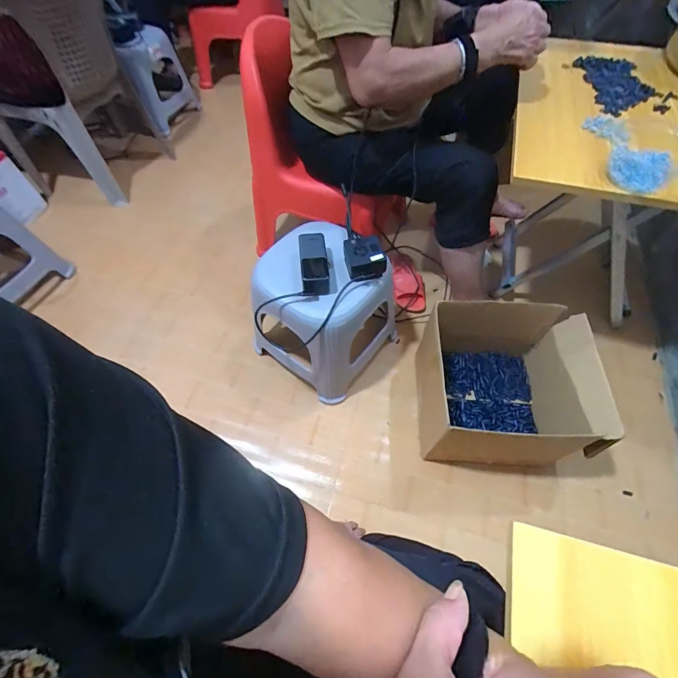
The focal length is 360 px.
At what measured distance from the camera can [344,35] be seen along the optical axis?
613 millimetres

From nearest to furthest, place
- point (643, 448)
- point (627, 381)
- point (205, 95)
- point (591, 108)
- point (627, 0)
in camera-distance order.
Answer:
point (591, 108) → point (643, 448) → point (627, 381) → point (627, 0) → point (205, 95)

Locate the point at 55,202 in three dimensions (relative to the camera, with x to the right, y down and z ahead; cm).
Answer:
(-104.3, -50.2, 132.1)

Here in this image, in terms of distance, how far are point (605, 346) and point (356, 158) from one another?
0.91 meters

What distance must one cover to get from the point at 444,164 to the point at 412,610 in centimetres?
89.5

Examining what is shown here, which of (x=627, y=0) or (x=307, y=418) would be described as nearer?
(x=307, y=418)

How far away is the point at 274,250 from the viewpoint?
760 mm

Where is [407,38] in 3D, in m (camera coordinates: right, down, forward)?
(0.139, -0.611, 0.732)

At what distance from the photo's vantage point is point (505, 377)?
91.5cm

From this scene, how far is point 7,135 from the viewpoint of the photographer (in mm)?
1221

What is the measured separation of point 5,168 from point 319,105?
1.10 m

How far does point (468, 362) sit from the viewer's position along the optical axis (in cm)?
93.2

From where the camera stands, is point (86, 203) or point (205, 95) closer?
point (86, 203)

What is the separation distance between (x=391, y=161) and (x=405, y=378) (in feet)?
1.77

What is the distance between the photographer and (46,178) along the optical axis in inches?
53.67

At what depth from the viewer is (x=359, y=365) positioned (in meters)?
0.88

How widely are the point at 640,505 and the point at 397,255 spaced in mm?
846

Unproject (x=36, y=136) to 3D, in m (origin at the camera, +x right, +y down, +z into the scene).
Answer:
(-1.016, -0.680, 1.207)

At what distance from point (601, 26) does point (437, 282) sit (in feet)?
4.13

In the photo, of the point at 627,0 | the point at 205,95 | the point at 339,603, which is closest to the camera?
the point at 339,603

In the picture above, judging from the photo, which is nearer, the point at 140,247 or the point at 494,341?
the point at 494,341

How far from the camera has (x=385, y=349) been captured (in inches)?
39.78

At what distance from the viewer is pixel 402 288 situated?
1.08 meters
